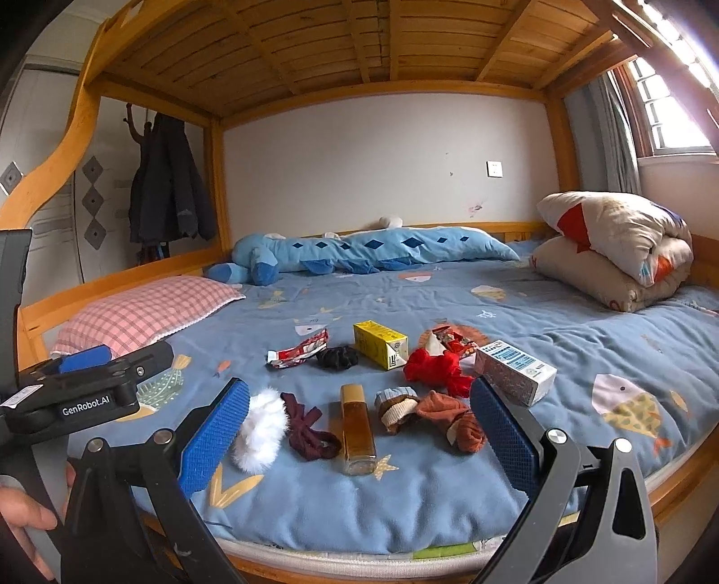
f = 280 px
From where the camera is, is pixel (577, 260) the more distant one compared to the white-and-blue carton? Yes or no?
Yes
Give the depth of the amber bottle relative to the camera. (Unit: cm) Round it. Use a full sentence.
From the look of it, the amber bottle is 26 cm from the camera.
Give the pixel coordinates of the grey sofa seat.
I don't see any grey sofa seat in this image.
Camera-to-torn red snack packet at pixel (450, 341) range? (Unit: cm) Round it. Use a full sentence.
From the viewpoint of this photo, the torn red snack packet at pixel (450, 341) is 45 cm away.
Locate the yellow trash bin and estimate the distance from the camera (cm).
I can't spot any yellow trash bin.
